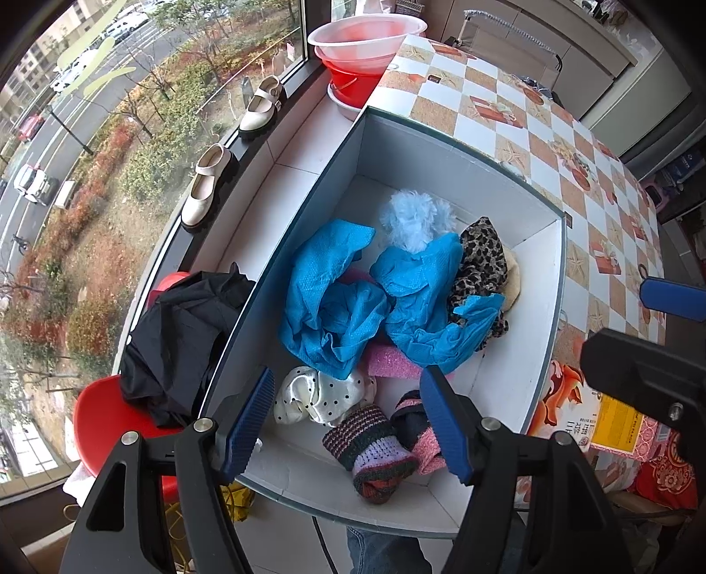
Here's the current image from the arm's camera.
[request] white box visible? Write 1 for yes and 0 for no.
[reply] 1
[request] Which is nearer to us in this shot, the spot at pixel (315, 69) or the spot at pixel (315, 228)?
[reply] the spot at pixel (315, 228)
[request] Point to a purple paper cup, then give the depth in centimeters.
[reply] I don't see a purple paper cup.
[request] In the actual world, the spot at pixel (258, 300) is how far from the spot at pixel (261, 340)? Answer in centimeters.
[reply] ~5.1 centimetres
